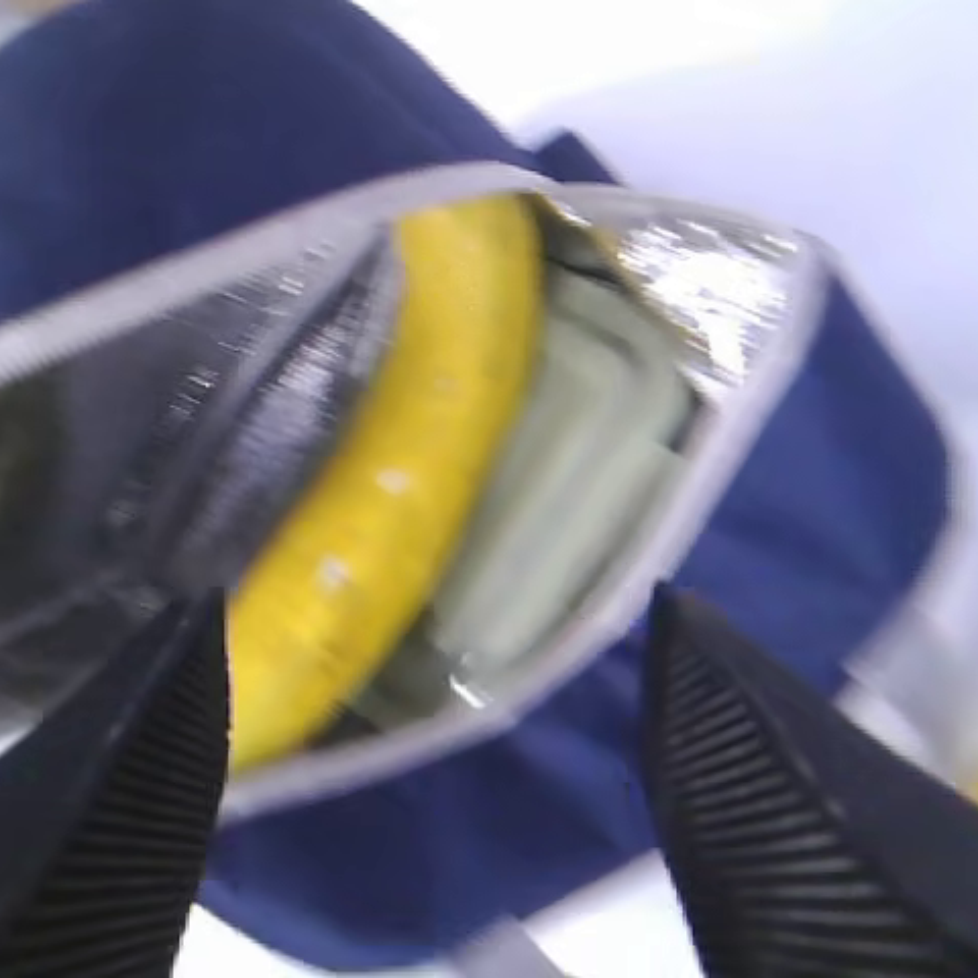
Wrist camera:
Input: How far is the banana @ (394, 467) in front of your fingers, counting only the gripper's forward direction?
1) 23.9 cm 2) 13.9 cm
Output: 2)
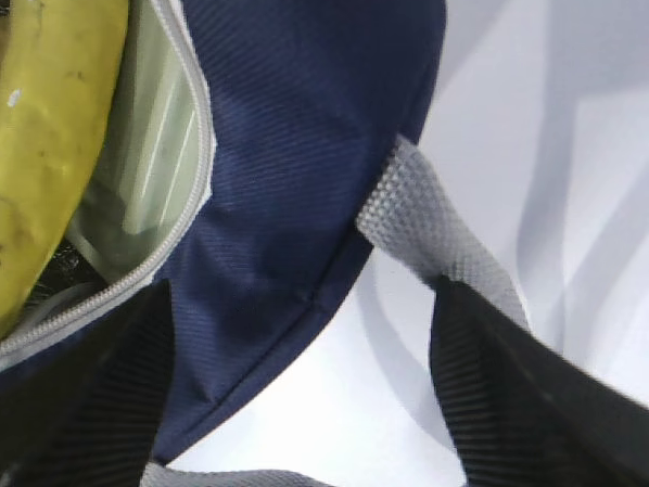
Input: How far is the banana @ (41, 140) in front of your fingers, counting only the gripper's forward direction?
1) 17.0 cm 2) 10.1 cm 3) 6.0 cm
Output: 3)
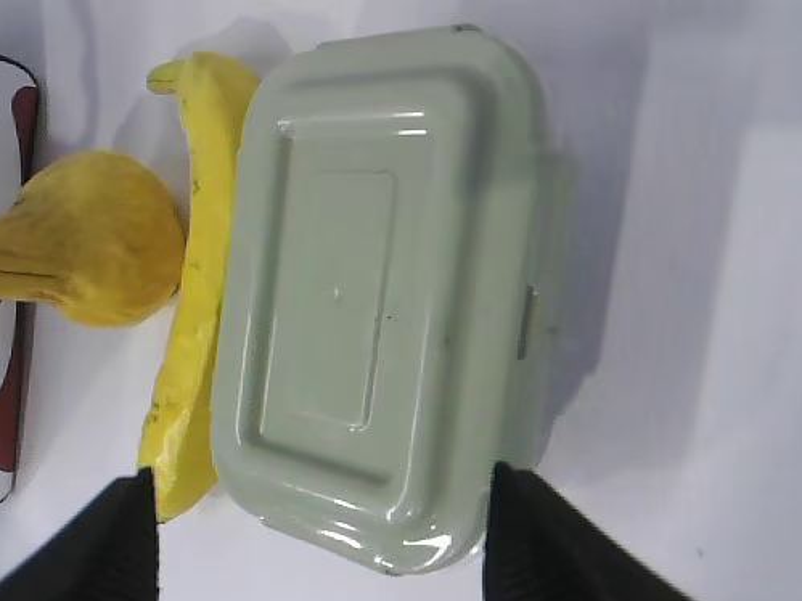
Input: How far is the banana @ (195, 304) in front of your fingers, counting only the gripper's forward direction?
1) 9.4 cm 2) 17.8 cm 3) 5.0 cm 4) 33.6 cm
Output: 2)
